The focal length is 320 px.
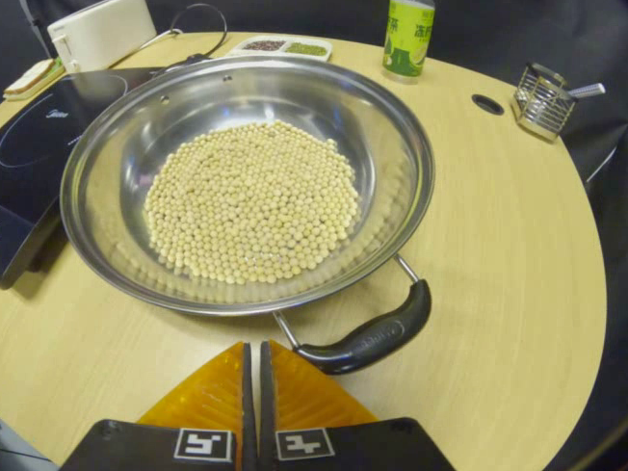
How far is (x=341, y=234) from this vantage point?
23.4 cm

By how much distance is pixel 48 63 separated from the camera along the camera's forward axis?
1.305 ft

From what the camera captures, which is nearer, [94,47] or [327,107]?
[327,107]

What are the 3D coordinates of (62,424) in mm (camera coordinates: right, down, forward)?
(-189, 182, 140)

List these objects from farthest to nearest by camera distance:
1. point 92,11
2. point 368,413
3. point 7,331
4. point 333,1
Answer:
point 333,1 → point 92,11 → point 7,331 → point 368,413

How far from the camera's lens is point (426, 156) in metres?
0.20

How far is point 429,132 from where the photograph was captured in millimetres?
346

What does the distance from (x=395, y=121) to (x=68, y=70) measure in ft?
2.03

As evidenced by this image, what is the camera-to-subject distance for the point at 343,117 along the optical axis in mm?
261

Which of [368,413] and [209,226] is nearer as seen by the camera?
[368,413]

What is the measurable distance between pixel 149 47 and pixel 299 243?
0.64 meters

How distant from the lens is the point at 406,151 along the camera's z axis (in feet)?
0.72

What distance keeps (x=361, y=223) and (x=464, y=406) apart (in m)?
0.18

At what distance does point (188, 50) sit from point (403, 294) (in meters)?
0.60

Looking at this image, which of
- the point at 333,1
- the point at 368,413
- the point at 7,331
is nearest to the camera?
the point at 368,413

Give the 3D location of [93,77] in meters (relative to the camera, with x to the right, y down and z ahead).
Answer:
(-0.315, -0.273, 0.318)

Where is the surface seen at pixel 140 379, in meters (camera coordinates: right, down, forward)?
(-0.121, 0.125, 0.179)

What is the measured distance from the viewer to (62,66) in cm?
41.6

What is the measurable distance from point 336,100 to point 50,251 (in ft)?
1.07

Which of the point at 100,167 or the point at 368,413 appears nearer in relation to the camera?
the point at 368,413

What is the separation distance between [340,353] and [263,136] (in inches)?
8.79

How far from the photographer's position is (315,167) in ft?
0.86

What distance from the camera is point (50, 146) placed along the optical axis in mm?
235
